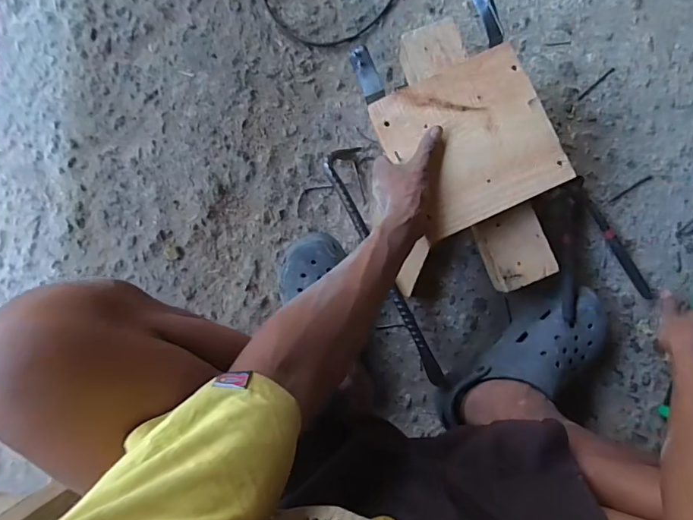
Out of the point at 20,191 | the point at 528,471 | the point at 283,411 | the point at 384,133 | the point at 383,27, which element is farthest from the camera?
the point at 20,191

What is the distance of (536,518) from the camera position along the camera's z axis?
1.432ft

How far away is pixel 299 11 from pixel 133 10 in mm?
285

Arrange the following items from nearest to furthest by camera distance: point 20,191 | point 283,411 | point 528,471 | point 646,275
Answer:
point 283,411 → point 528,471 → point 646,275 → point 20,191

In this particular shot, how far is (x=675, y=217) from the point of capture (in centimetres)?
62.8

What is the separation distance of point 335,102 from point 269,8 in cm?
19.4

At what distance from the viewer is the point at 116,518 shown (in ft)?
0.710

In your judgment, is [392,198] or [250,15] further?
[250,15]

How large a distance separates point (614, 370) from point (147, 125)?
33.65 inches

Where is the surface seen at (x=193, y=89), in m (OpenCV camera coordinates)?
(-0.252, -0.285, 0.751)

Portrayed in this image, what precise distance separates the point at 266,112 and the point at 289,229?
0.197 metres

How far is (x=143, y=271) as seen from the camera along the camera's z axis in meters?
0.761

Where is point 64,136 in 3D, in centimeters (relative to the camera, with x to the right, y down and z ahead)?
(-47.9, -21.2, 78.7)

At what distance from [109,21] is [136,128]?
0.189 metres

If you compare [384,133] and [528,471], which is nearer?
[528,471]

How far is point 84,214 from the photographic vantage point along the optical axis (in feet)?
2.566

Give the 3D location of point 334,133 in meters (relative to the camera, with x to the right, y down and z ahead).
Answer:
(-0.018, -0.205, 0.712)

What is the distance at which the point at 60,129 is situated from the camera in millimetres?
789

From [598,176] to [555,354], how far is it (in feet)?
0.954

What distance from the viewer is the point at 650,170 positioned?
0.630 meters

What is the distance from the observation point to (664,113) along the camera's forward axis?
2.074 feet

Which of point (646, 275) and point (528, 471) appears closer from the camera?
point (528, 471)

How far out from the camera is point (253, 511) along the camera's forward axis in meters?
0.255
